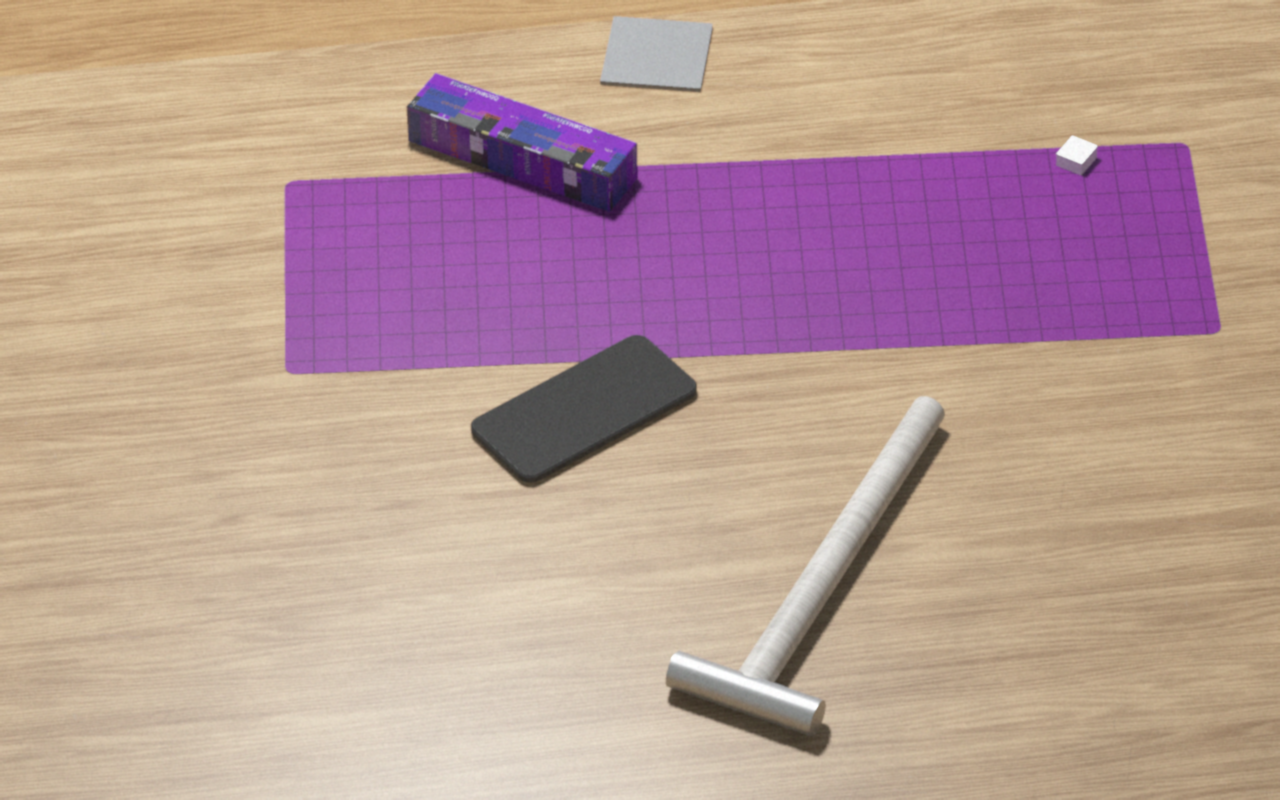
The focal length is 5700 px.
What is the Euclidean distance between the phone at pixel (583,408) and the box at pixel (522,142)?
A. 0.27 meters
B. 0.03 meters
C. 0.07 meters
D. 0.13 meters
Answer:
A
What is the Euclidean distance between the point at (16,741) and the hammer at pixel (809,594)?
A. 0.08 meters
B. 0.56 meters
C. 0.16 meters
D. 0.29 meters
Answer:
B
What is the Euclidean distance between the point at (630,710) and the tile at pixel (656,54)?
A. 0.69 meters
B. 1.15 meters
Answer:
A
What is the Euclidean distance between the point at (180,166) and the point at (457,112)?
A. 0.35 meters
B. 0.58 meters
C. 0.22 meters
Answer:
C
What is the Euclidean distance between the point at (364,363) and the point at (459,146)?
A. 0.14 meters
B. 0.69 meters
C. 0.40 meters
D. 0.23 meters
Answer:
D
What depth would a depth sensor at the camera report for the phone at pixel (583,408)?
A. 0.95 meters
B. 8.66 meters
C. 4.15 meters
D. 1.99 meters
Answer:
C
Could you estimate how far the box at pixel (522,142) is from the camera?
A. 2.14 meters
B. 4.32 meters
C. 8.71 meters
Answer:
B
